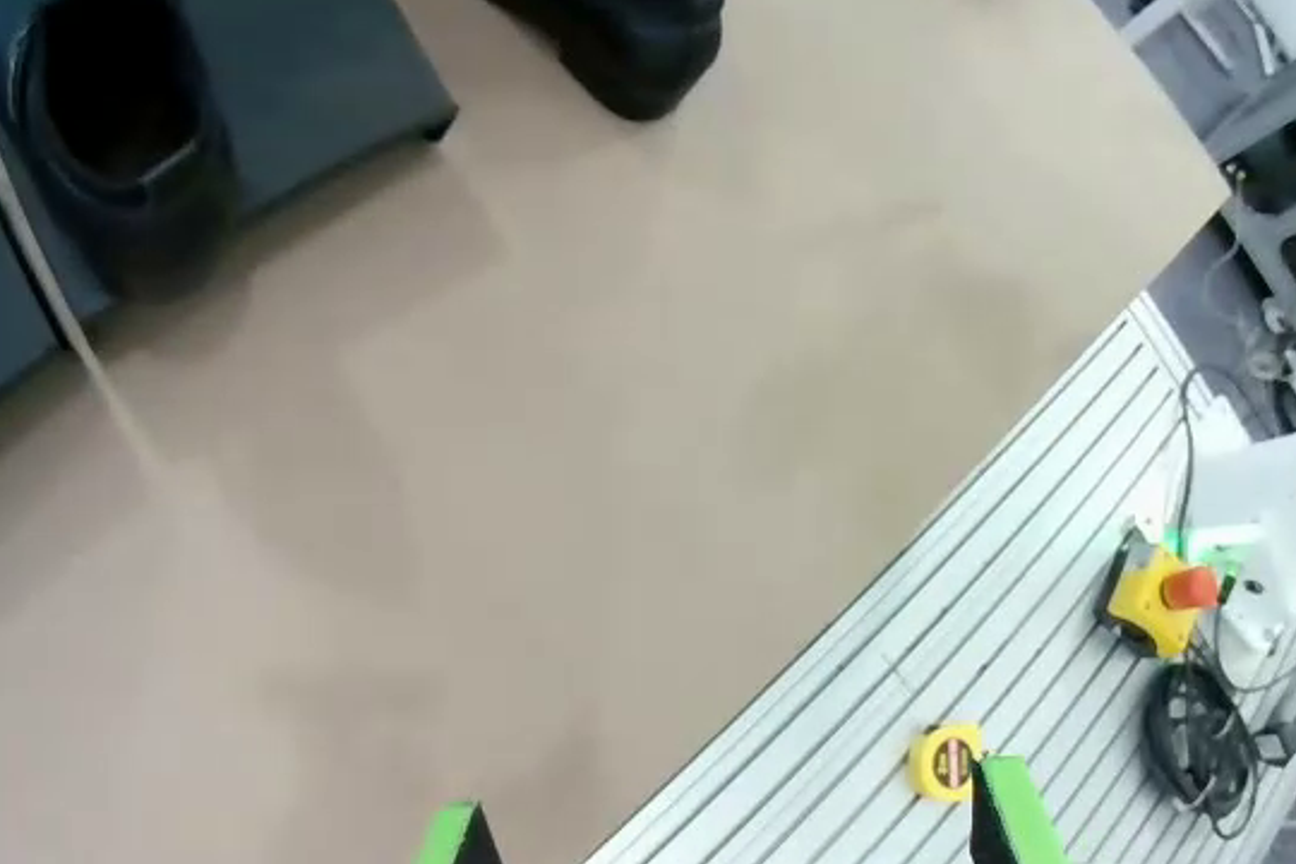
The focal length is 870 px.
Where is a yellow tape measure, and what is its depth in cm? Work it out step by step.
Position in the image: (944, 762)
Endpoints: (933, 800), (953, 721)
Size in the image = sqrt((953 - 933)^2 + (800 - 721)^2) = 81 px
Physical size ≈ 6.3 cm
Distance = focal length * physical size / size in the image = 870 * 6.3 / 81 = 67.7 cm
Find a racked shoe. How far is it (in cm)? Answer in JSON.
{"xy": [106, 114], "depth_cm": 27.7}
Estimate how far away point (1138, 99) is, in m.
0.711
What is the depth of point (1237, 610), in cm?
78.3
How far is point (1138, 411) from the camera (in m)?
0.811
